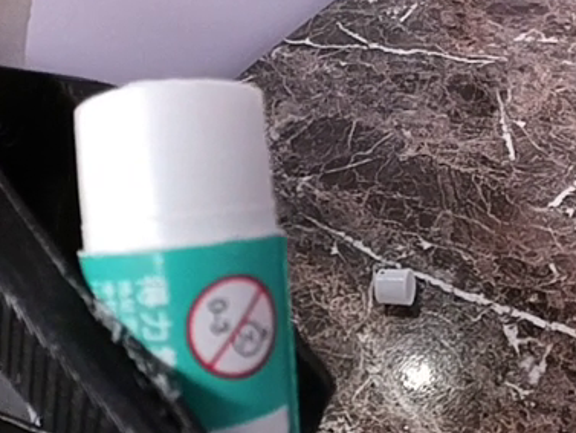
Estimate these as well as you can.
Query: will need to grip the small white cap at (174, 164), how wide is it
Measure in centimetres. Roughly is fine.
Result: 2 cm
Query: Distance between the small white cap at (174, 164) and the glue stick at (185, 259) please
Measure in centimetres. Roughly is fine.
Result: 1 cm
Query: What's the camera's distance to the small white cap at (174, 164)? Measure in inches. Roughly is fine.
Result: 2 in
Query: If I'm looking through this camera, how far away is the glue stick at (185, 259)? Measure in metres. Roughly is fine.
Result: 0.05 m
